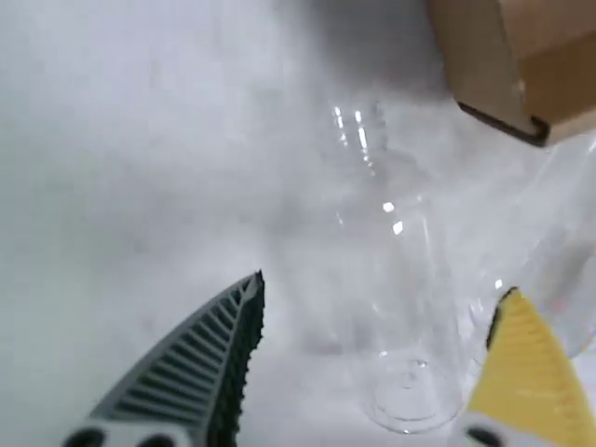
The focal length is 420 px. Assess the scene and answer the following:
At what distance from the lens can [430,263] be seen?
0.16 m

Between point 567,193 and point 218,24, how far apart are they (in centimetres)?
13.0

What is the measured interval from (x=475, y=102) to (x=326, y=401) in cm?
13.9

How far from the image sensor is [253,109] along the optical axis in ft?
0.45

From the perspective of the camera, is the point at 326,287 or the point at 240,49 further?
the point at 326,287

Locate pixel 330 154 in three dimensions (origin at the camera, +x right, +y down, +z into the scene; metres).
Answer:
(0.010, -0.024, 0.142)

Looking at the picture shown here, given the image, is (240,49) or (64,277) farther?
(64,277)

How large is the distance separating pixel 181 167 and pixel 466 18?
0.313ft

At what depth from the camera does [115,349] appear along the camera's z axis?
176mm

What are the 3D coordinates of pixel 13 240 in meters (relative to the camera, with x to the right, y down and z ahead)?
(-0.105, 0.006, 0.155)

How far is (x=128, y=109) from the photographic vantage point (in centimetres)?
13.6

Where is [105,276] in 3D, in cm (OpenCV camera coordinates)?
(-7.4, 1.9, 16.1)

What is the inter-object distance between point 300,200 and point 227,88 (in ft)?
0.14

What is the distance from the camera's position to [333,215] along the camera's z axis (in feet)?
0.50

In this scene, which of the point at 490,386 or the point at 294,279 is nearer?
the point at 490,386

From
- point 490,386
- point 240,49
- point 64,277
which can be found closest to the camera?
point 490,386

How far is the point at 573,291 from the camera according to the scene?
0.541 feet

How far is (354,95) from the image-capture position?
0.13 metres

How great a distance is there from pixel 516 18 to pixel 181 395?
13.6 cm

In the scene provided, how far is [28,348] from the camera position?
0.18m

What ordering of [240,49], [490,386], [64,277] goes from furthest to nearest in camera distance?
1. [64,277]
2. [240,49]
3. [490,386]

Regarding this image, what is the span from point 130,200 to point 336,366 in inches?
4.22

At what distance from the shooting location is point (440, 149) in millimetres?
141
